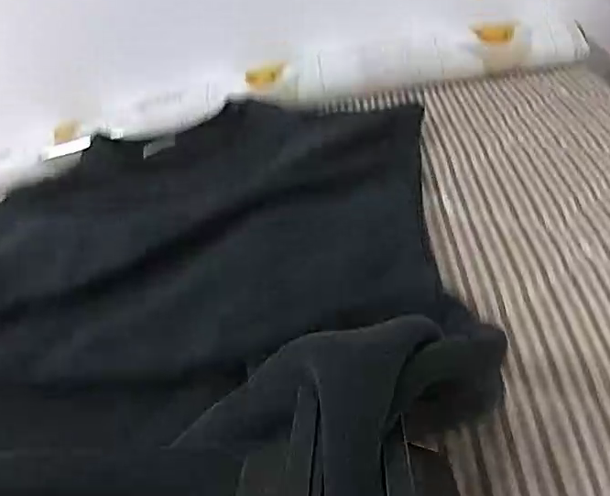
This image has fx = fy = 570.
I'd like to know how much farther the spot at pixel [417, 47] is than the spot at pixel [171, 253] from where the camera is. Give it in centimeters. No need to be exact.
By about 16 centimeters.
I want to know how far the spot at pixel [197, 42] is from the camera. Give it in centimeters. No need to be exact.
Estimated at 60 centimeters.
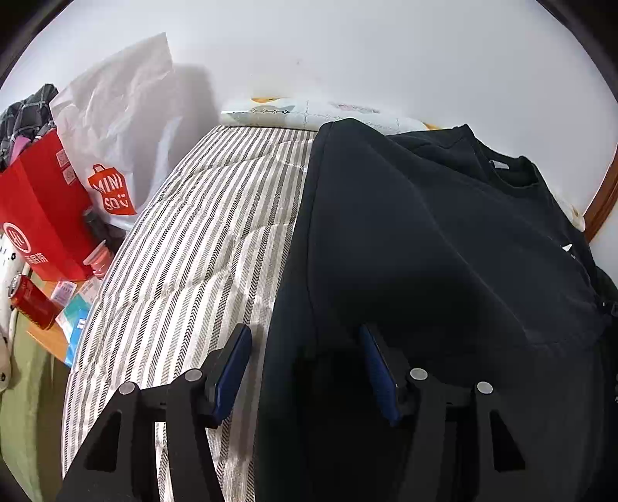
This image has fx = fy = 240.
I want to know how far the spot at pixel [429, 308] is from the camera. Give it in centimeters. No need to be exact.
Estimated at 12 centimeters.
